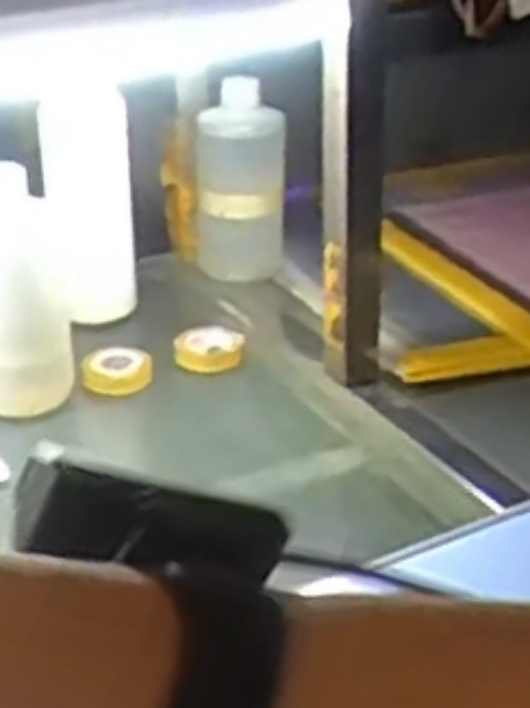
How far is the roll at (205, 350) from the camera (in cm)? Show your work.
Opposite edges: (173, 349), (245, 349)
True span ≈ 5.6 cm
Apparent span = 245 - 173 = 72 px
Focal length ≈ 1320 px
Distance = focal length * true span / apparent span = 1320 * 5.6 / 72 = 102.7 cm
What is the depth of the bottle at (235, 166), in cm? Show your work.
Opposite edges: (241, 76), (241, 282)
True span ≈ 18.2 cm
Apparent span = 282 - 76 = 206 px
Distance = focal length * true span / apparent span = 1320 * 18.2 / 206 = 116.6 cm
